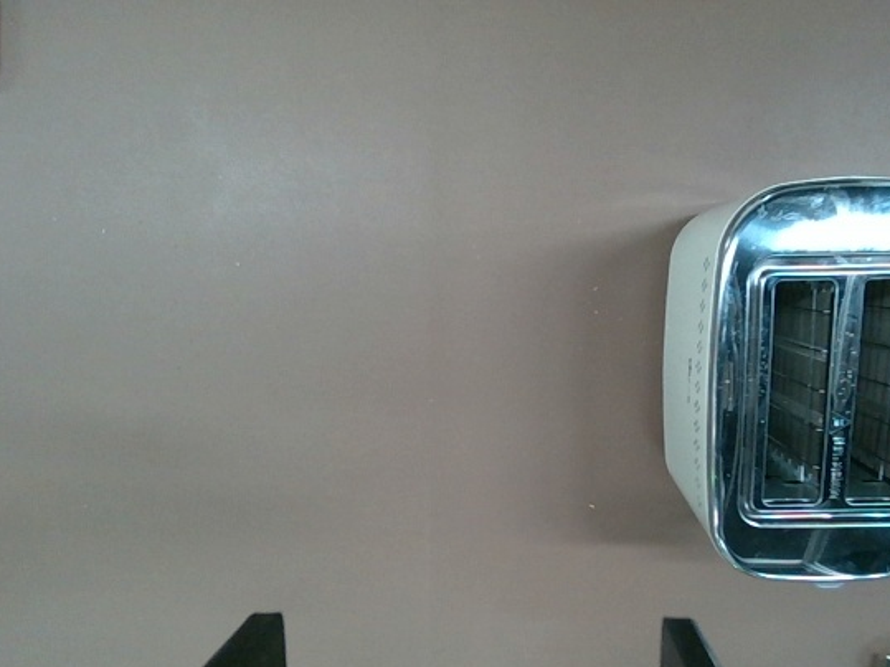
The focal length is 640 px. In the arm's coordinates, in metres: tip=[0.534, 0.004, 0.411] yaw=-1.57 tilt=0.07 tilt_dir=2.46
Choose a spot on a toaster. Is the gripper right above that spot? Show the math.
Toaster: pixel (819, 322)
Spot straight below the gripper: (525, 385)
Error right in the image ≈ 0.187 m
Error up in the image ≈ 0.064 m
Image right, in the arm's axes = (cos(yaw), sin(yaw)) = (cos(-1.57), sin(-1.57)) = (0.001, -1.000)
Image up, in the arm's axes = (-sin(yaw), cos(yaw)) = (1.000, 0.001)
Move = error right × image right + error up × image up = 0.187 × (0.001, -1.000) + 0.064 × (1.000, 0.001) = (0.064, -0.187) m
Goal = tip + move = (0.534, 0.004) + (0.064, -0.187) = (0.598, -0.183) m
Distance to move = √(0.064² + (-0.187)²) = 0.198 m
Lined up (within 0.02 m)? 0.198 ≥ 0.02, so no
